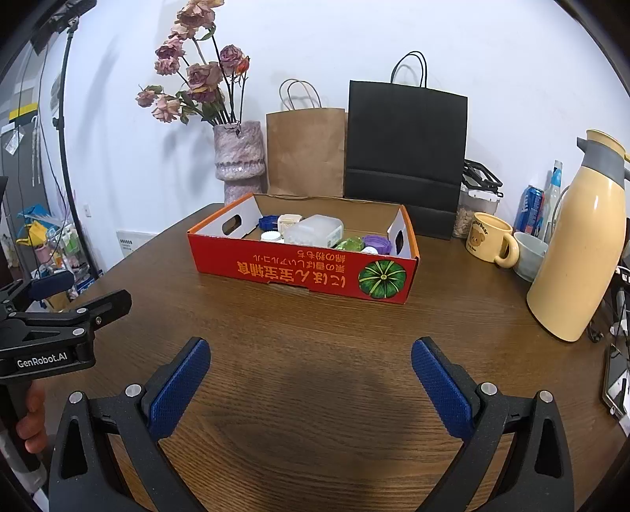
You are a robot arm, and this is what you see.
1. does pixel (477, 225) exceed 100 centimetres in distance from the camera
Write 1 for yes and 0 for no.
0
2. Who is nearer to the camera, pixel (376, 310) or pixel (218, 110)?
Pixel (376, 310).
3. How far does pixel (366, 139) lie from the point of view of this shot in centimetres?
43.4 centimetres.
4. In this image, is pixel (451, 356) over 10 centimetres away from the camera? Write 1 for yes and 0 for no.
1
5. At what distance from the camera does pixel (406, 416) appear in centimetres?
17.1 centimetres.
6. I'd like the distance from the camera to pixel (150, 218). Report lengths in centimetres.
85.6 centimetres.
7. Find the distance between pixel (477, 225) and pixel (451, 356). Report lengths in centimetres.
30.4 centimetres.
